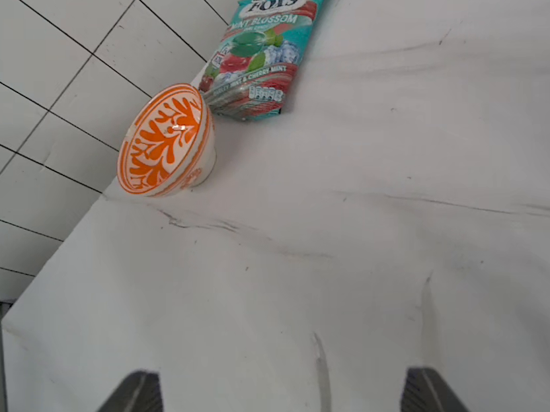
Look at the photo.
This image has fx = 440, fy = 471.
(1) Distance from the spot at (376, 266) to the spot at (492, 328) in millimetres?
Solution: 80
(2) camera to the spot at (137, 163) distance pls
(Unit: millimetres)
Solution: 457
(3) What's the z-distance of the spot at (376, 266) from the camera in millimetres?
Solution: 316
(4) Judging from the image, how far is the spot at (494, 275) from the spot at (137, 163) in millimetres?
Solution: 341
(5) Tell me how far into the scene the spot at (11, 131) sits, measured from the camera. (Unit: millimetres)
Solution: 509
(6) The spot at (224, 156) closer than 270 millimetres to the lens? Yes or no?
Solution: No
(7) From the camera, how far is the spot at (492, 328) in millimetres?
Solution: 262
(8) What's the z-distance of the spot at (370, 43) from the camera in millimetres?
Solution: 389
